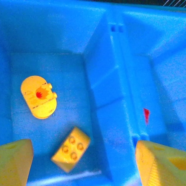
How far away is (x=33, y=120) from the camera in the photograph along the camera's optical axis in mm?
229

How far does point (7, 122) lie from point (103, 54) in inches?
6.15

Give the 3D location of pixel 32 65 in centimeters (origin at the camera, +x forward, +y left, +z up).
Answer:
(24.8, 10.2, 4.6)

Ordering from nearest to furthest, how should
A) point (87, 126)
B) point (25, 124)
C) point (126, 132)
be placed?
point (126, 132), point (25, 124), point (87, 126)

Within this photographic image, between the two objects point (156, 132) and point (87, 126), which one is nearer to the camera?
point (87, 126)

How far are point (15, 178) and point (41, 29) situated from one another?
7.74 inches

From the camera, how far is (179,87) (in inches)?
11.11

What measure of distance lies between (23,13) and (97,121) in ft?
0.59

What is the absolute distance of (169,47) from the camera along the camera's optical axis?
291mm

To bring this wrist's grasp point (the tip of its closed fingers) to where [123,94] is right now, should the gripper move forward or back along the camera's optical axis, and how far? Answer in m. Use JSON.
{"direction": "forward", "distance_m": 0.079}

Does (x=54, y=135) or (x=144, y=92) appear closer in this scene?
(x=54, y=135)

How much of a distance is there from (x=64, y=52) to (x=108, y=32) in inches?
3.96

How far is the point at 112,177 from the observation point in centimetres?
19.8

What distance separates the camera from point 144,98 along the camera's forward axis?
0.31 m

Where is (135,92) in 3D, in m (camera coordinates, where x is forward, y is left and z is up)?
(0.173, -0.047, 0.001)

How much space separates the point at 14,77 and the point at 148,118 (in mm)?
253

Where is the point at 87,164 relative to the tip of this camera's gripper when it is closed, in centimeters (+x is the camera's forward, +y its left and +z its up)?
(14.7, 0.4, -7.9)

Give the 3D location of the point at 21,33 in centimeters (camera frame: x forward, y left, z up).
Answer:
(20.8, 10.2, 8.5)

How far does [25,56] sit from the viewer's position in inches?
9.64

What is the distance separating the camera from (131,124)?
0.16 metres

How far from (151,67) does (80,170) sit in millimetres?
248

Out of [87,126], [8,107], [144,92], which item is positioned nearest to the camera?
[8,107]

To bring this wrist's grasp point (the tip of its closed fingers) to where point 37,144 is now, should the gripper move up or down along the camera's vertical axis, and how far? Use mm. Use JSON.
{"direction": "down", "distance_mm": 44}

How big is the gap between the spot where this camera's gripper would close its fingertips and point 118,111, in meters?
0.10

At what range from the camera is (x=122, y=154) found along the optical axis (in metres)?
0.17

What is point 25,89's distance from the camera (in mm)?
205

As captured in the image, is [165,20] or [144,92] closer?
[165,20]
